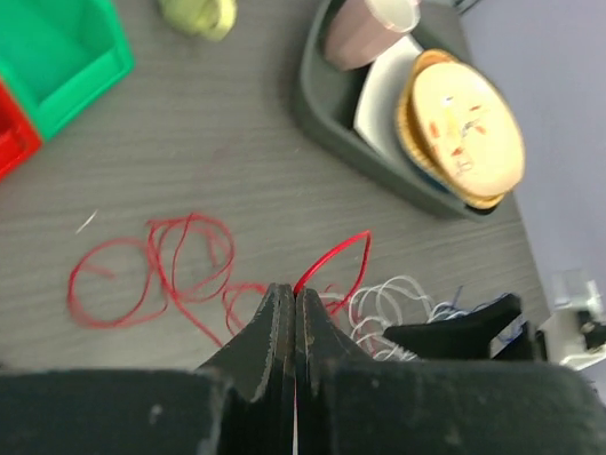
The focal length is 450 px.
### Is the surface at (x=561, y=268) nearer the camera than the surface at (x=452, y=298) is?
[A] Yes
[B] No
B

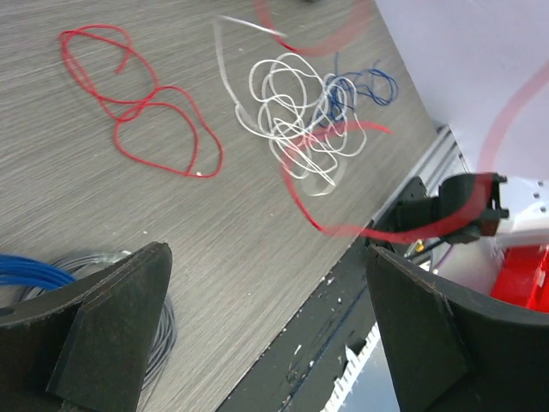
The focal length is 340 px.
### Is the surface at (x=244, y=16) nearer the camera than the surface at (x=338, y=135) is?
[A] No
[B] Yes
B

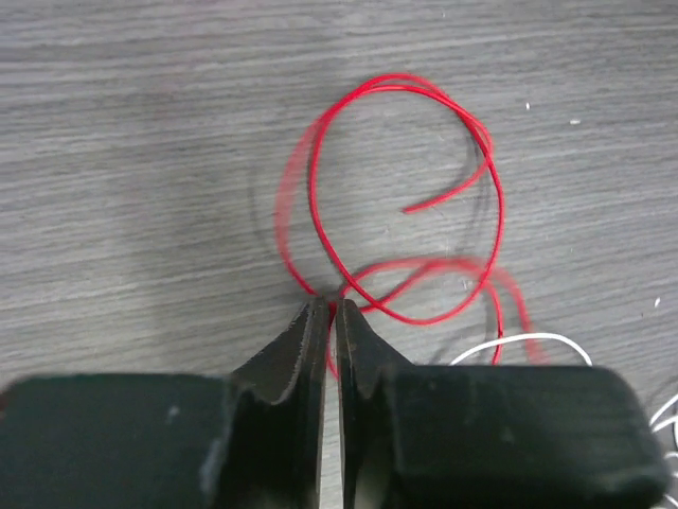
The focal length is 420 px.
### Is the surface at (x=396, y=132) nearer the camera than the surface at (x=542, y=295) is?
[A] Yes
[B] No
A

